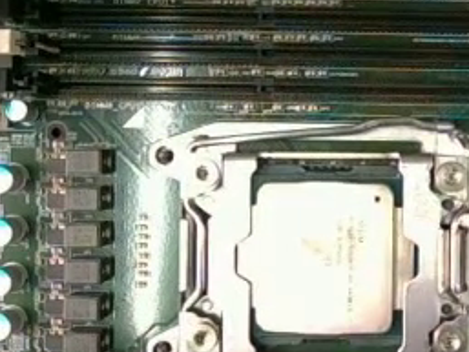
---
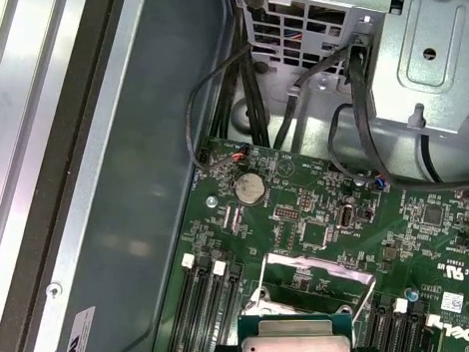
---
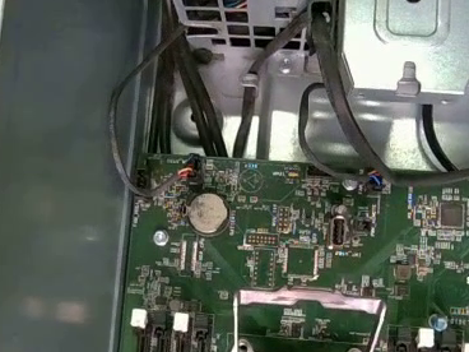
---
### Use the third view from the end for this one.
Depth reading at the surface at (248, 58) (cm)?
20.8 cm

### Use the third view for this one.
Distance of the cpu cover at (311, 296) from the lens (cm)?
19.5 cm

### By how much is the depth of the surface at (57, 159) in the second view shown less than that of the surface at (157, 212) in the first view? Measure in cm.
9.0 cm

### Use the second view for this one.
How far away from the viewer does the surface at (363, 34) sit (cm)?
21.3 cm

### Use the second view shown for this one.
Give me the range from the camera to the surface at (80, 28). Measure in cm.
13.0 cm

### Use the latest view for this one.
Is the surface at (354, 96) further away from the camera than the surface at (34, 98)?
Yes

